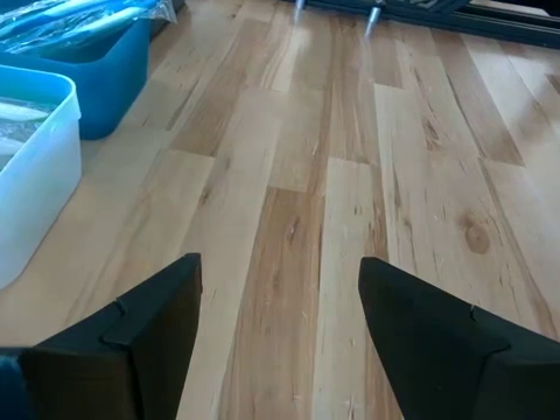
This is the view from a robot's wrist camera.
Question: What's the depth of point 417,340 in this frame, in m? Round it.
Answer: Somewhere near 0.08 metres.

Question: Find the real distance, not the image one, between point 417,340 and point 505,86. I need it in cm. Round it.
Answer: Roughly 48 centimetres in a straight line.

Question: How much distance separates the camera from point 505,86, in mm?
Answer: 460 millimetres or so.

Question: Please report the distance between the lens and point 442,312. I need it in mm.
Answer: 74 millimetres from the camera.

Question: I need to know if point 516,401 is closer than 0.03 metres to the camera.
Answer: no

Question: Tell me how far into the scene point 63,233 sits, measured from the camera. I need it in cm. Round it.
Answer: 22 centimetres.

